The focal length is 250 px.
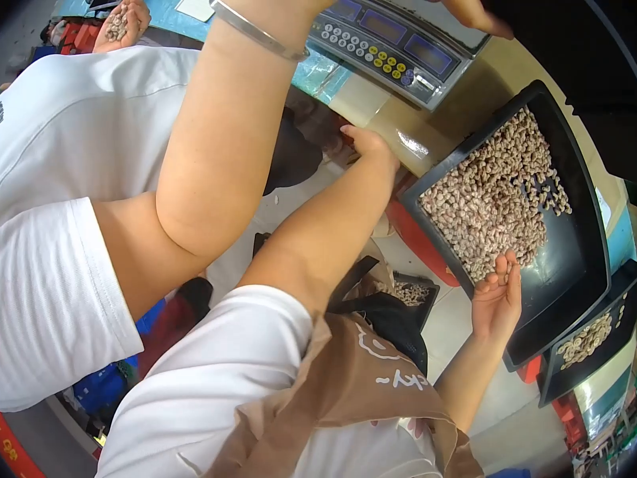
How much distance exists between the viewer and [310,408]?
0.143m

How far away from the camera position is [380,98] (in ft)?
1.119

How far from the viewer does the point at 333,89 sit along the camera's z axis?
356mm

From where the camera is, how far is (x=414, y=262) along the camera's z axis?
44.12 inches

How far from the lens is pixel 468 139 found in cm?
25.7

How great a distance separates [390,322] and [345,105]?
1.182 feet

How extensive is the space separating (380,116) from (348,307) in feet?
1.021

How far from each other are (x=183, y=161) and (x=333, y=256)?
164 mm

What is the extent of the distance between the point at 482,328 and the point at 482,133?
0.260 m

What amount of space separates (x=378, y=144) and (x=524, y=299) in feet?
1.401

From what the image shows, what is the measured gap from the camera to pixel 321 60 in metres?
0.337

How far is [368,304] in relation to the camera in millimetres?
379

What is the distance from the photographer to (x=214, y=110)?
3.72 inches

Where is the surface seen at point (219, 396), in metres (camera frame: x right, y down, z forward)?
(-0.056, 0.089, 0.110)

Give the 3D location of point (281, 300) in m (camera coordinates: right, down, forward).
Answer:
(-0.028, 0.047, 0.183)

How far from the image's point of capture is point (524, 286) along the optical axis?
1.180 feet

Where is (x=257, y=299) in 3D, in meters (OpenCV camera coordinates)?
(-0.045, 0.045, 0.177)
